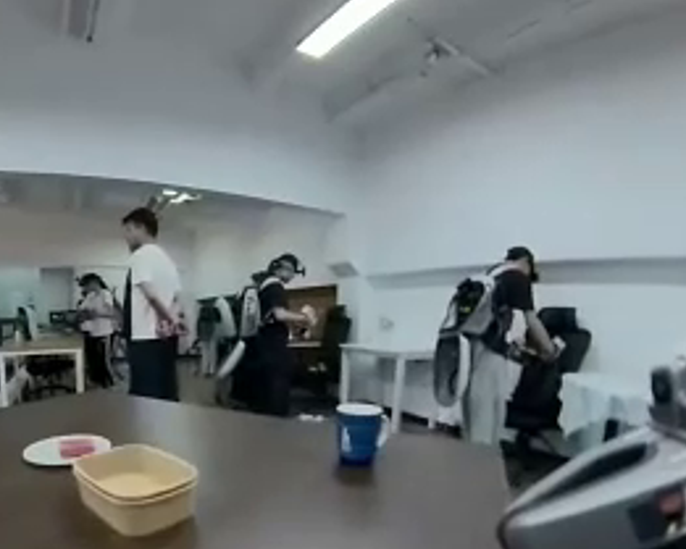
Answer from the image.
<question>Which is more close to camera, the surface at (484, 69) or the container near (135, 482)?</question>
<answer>container near (135, 482)</answer>
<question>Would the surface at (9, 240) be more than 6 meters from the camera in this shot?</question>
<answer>no</answer>
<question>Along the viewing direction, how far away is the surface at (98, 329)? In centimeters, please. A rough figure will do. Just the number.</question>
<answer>358</answer>
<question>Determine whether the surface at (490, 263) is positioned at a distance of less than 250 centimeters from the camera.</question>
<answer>no</answer>
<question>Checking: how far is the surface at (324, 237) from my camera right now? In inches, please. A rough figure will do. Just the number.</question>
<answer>194</answer>
